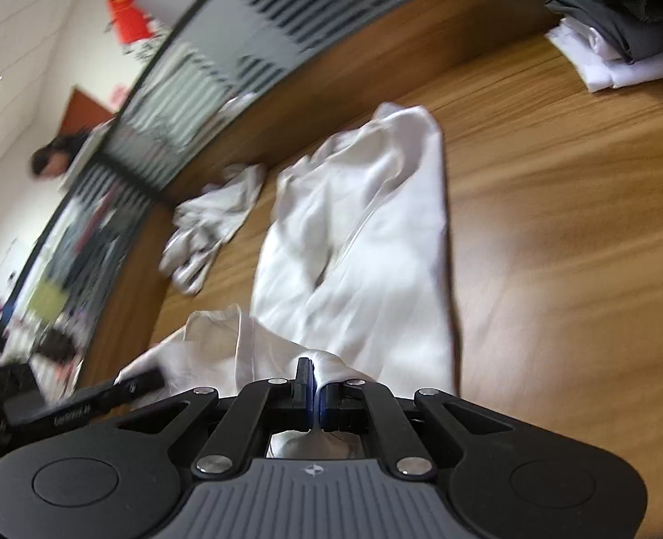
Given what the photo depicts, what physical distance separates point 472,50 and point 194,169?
642 mm

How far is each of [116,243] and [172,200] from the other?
19.2 cm

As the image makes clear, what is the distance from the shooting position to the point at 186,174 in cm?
75.0

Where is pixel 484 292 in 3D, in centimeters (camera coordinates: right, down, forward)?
(13.3, 1.9, 27.2)

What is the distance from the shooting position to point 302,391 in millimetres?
98

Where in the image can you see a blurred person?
[58,158]

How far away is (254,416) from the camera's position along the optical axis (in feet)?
0.238

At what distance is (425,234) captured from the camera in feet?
1.082

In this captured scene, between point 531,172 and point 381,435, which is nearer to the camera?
point 381,435

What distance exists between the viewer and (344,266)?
361mm

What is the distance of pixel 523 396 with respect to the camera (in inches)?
8.32

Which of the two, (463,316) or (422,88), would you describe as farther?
(422,88)

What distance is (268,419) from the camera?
3.34 inches

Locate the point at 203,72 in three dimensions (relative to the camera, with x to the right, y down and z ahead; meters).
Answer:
(-0.239, -0.381, 0.537)

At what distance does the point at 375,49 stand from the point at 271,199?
33.6cm

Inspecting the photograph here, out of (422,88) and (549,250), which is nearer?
(549,250)

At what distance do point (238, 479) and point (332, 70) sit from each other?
590 millimetres

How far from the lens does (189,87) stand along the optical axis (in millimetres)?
566
